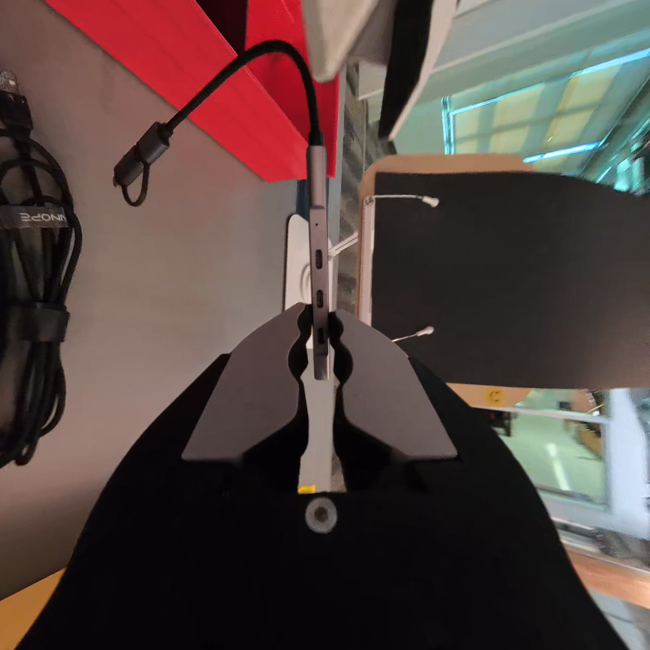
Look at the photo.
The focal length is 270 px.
The distance between the camera and the spot at (525, 269) comes out to 14.5 inches.
The depth of the spot at (86, 389) is 8.2 inches.
Seen from the camera, the spot at (262, 411) lies at a depth of 3.0 inches.
Between the spot at (523, 101) and the spot at (326, 280), the lens is nearest to the spot at (326, 280).
As far as I can tell, the spot at (646, 129) is 111.3 inches from the camera.
